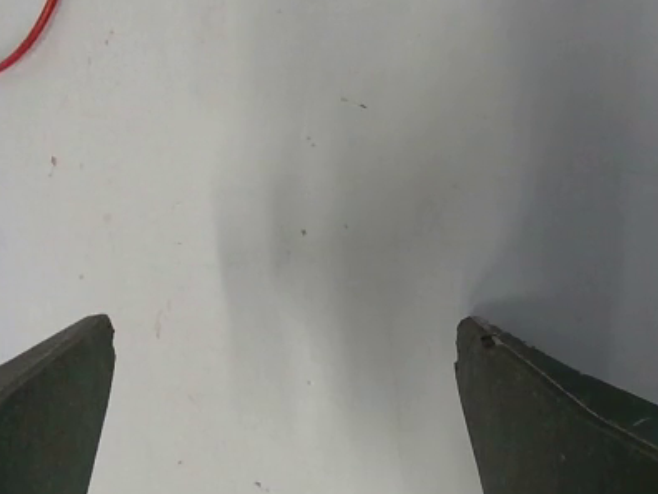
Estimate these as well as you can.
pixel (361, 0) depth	15.8 centimeters
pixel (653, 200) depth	12.8 centimeters
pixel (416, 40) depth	15.1 centimeters
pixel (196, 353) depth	21.8 centimeters
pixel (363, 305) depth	17.3 centimeters
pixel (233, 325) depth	20.5 centimeters
